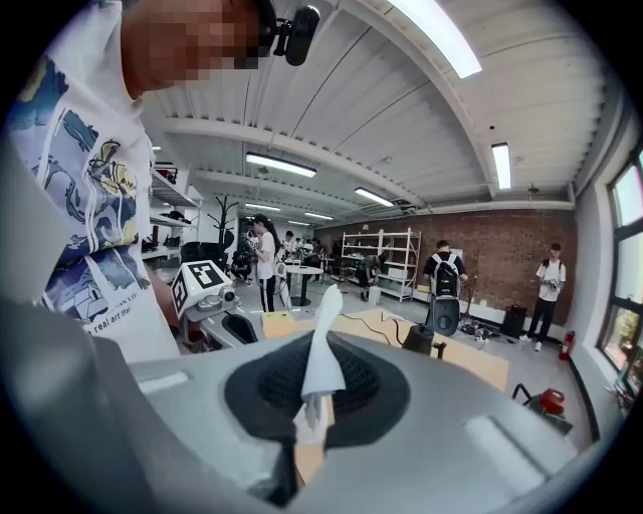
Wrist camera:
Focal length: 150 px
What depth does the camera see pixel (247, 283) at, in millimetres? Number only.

3969

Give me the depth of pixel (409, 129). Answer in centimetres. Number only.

144.3

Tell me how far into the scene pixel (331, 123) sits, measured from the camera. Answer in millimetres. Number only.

1625

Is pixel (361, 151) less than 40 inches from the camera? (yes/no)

No.

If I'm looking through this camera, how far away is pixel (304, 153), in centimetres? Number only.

210.1

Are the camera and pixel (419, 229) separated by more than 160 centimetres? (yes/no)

Yes.

